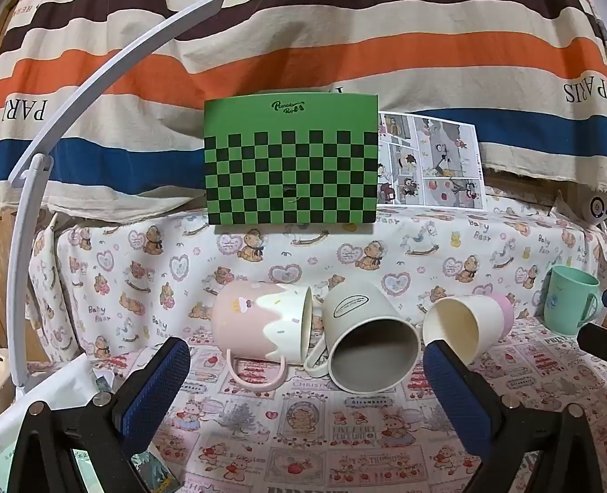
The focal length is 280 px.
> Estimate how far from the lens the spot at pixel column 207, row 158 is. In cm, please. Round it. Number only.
25
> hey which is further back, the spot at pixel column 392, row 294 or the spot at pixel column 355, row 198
spot at pixel column 392, row 294
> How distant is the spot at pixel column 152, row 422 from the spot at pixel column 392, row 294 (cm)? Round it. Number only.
29
